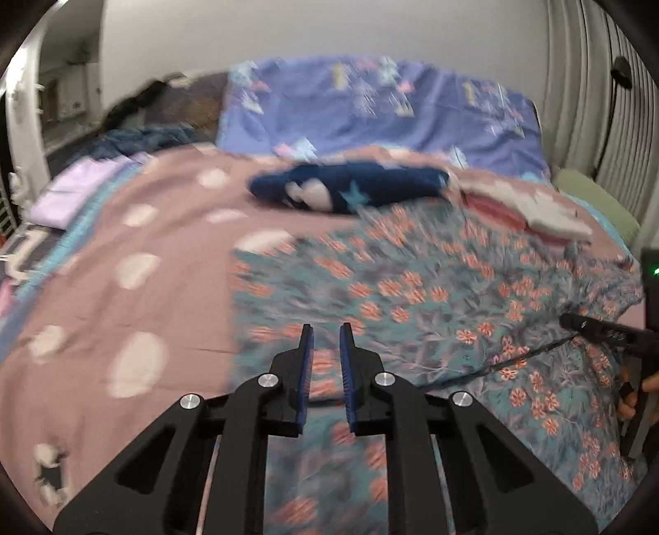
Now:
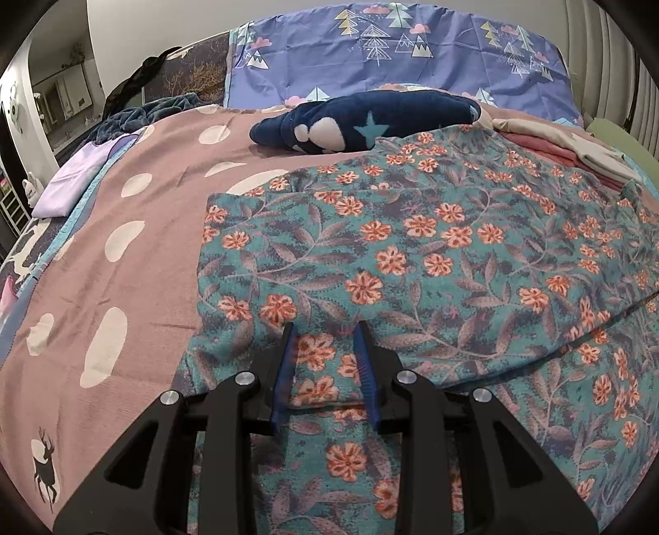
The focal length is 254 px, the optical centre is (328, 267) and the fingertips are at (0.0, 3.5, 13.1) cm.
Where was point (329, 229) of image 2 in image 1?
[327, 287]
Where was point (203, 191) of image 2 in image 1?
[216, 240]
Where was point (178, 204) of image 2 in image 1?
[192, 247]
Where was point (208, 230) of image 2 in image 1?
[239, 281]
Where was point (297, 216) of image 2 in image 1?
[304, 276]
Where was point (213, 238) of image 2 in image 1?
[242, 287]
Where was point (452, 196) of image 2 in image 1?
[414, 267]
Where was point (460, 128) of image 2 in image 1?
[427, 204]
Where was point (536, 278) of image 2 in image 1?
[469, 324]
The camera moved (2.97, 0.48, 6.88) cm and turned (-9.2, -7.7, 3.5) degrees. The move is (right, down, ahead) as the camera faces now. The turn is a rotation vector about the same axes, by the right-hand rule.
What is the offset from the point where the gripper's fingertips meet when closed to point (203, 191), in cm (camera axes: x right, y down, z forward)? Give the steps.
Same point in image 1: (216, 240)
Lens distortion: too large to triangulate
Depth ≈ 25.4 cm
Right of the camera ≈ -14.1 cm
Down from the camera ≈ -8.5 cm
Offset = (right, down, depth) - fingertips = (-14.1, -8.5, 25.4) - (0.0, 3.5, 13.1) = (-14.1, -12.0, 12.3) cm
Is that point where the fingertips would close? no
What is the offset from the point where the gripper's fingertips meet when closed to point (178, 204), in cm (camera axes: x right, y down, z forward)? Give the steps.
Same point in image 1: (192, 247)
Lens distortion: too large to triangulate
Depth ≈ 25.4 cm
Right of the camera ≈ -17.5 cm
Down from the camera ≈ -7.3 cm
Offset = (right, down, depth) - fingertips = (-17.5, -7.3, 25.4) - (0.0, 3.5, 13.1) = (-17.5, -10.8, 12.3) cm
Is that point where the fingertips would close? no
